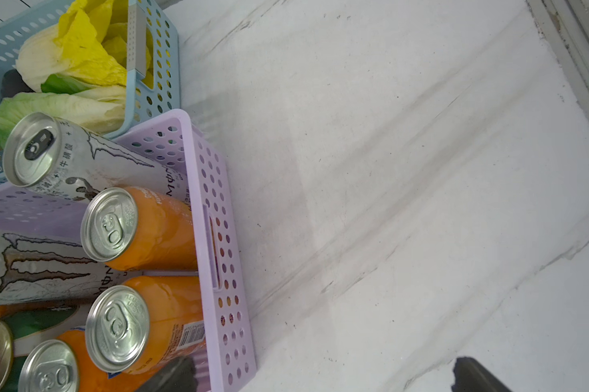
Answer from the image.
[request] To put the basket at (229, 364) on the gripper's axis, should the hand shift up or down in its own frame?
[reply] Down
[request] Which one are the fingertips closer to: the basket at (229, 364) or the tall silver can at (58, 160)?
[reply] The basket
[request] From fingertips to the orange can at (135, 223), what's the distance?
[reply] 18.1 cm
